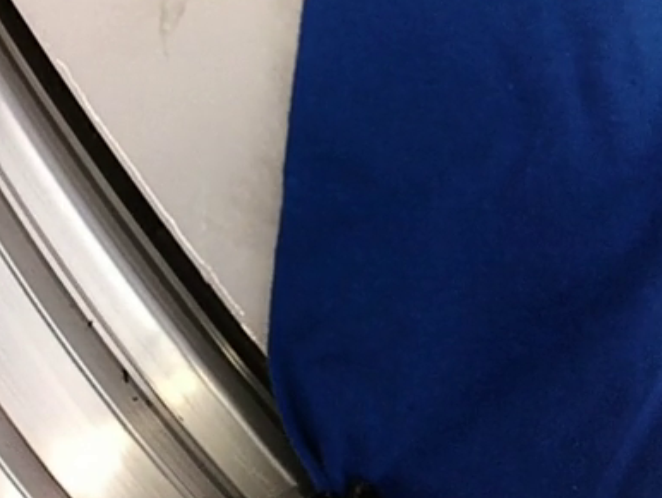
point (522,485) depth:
0.095 m.
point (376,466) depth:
0.095 m.
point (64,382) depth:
0.098 m.
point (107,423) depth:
0.098 m.
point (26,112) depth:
0.096 m.
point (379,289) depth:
0.095 m.
